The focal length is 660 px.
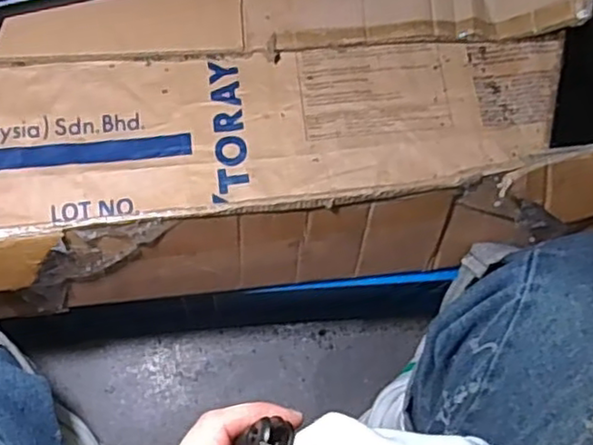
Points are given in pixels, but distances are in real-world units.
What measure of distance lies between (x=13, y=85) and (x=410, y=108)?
0.411m

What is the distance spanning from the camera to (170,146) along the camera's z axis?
2.195 ft

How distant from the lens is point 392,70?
2.361 feet

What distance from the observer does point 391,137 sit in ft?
2.278

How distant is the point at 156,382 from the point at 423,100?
0.462 meters

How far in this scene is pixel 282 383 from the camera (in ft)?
2.756

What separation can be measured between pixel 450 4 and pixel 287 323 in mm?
417

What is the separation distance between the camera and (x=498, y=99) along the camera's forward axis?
725 mm

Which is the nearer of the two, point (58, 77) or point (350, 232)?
point (350, 232)

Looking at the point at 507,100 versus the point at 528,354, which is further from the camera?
the point at 507,100

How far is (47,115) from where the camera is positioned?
672 millimetres

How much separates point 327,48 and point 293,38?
0.119 ft

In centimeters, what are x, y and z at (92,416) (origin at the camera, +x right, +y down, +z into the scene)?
(-25.7, 24.5, 79.9)

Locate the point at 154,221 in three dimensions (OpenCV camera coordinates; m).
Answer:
(-0.112, -0.001, 0.518)

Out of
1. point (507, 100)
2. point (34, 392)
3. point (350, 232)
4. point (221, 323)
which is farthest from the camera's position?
point (221, 323)

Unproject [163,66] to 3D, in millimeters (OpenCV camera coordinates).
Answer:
(-141, -163, 697)

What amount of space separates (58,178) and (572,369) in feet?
1.580

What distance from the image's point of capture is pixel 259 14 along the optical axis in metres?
0.715

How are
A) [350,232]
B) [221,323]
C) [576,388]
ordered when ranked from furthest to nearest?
[221,323], [350,232], [576,388]

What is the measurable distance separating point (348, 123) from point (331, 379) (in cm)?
33.6

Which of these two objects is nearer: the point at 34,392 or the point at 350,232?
the point at 34,392

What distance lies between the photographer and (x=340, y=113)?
70.1cm

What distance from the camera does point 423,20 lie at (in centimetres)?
71.8
